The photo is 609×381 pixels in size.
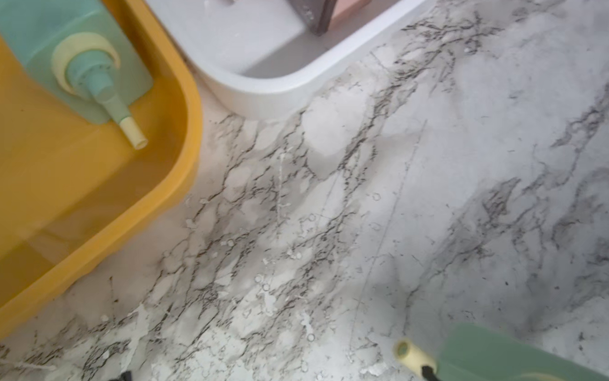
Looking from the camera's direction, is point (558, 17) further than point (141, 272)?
Yes

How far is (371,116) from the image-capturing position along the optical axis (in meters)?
0.253

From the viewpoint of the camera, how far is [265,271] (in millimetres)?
215

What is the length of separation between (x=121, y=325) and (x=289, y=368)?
0.395 ft

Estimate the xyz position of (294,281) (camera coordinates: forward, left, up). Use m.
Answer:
(0.217, 0.008, -0.063)

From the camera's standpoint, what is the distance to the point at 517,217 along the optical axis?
0.849 ft

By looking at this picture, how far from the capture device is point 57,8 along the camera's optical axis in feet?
0.487

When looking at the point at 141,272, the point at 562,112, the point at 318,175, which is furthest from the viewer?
the point at 562,112

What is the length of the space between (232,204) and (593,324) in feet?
0.944

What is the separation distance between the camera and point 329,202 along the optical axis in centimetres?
23.3

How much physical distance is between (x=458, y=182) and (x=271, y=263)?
0.515ft

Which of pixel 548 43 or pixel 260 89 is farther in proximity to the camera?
pixel 548 43

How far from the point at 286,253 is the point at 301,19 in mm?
174

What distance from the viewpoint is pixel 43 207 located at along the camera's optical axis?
7.66 inches

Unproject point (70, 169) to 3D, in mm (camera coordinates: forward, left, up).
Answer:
(203, 168, 14)

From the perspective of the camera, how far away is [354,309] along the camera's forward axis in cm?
22.1

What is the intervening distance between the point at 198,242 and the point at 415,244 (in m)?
0.161

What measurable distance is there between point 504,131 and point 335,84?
0.141 m

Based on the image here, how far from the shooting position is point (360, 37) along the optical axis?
18.5 centimetres

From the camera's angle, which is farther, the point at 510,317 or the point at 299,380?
the point at 510,317

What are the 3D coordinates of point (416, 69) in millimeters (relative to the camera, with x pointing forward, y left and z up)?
(268, -88, 89)

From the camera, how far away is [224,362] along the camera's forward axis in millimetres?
197

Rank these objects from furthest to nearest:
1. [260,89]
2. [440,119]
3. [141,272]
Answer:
[440,119] > [141,272] > [260,89]
